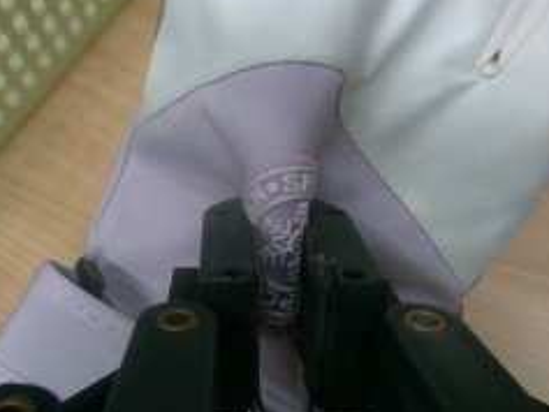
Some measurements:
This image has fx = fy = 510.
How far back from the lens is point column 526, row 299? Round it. 24 cm
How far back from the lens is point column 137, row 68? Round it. 31 cm
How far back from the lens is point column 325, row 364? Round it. 8 cm
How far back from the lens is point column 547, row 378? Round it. 22 cm
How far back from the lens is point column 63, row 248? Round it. 26 cm
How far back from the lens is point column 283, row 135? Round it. 9 cm
